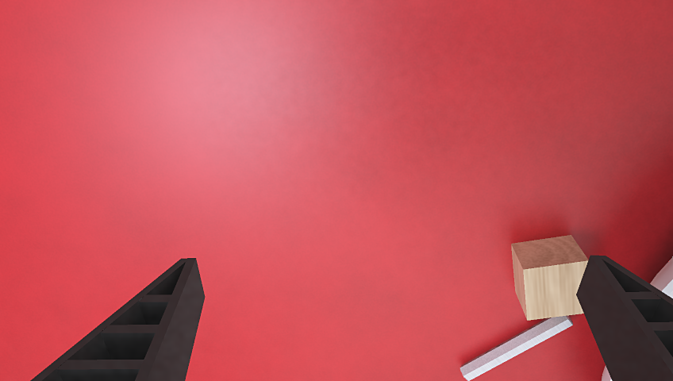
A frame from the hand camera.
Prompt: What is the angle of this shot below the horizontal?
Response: 65°

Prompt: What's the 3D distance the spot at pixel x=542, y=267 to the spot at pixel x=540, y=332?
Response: 4.2 cm

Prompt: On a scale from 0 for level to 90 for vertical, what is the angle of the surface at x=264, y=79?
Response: 0°

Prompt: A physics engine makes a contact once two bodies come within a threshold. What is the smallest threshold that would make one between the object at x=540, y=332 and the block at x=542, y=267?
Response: 1.0 cm

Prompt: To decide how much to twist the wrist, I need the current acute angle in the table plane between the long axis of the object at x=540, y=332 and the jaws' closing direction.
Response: 40°

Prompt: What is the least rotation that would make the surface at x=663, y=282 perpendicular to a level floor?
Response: 5°

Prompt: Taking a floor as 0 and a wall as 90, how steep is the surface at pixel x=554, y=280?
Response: 0°

